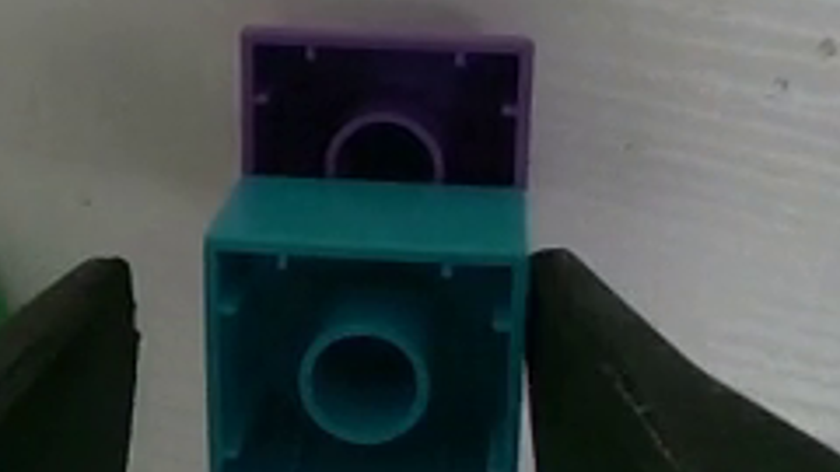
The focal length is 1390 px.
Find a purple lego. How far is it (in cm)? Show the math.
Pixel: (358, 110)
Opposite edges: (244, 103), (527, 112)
Apparent size = √((527 − 244)² + (112 − 103)²) = 283 px
True size ≈ 3.1 cm
Distance from the camera = focal length × true size ÷ apparent size = 1390 × 3.1 ÷ 283 = 15.2 cm
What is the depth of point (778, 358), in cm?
17.6
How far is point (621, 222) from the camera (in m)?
0.173
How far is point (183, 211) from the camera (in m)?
0.178
